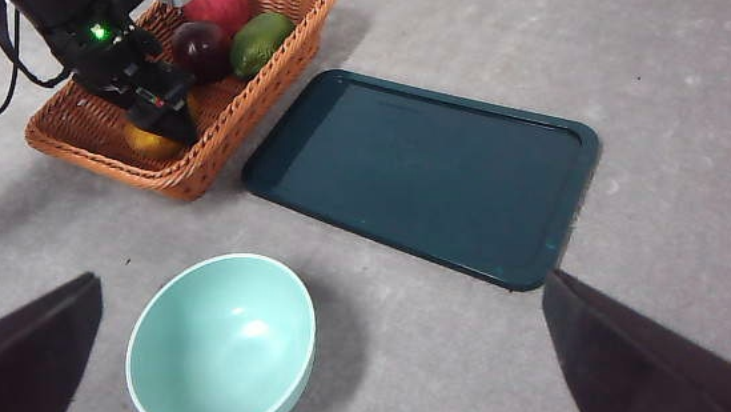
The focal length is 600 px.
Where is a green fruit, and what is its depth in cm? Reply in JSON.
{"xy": [261, 42], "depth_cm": 56.7}
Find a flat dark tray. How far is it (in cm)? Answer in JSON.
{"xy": [425, 175], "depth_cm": 48.7}
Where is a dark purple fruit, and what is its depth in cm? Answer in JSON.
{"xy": [200, 47], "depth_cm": 57.5}
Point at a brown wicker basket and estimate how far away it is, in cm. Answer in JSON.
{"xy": [235, 115], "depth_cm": 49.9}
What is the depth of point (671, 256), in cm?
40.4
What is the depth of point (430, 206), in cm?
46.5
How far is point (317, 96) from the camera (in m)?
0.58
